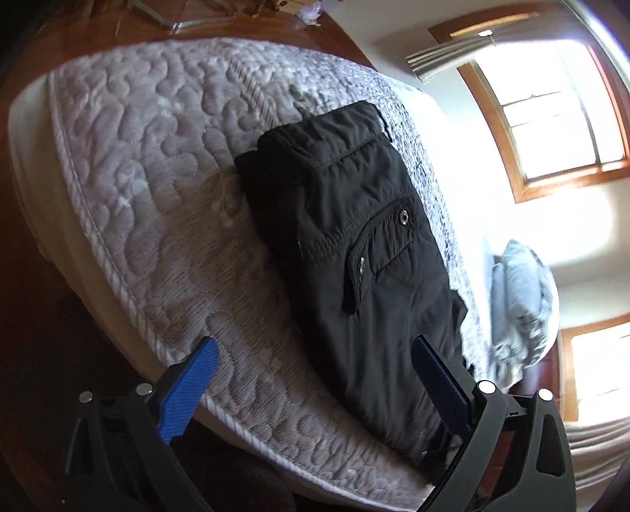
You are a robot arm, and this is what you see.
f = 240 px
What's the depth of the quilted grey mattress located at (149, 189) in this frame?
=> Around 10.9 centimetres.
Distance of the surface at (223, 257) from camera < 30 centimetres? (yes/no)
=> Yes.
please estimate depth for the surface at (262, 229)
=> Around 15.7 centimetres.
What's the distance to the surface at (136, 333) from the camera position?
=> Around 10.0 centimetres.
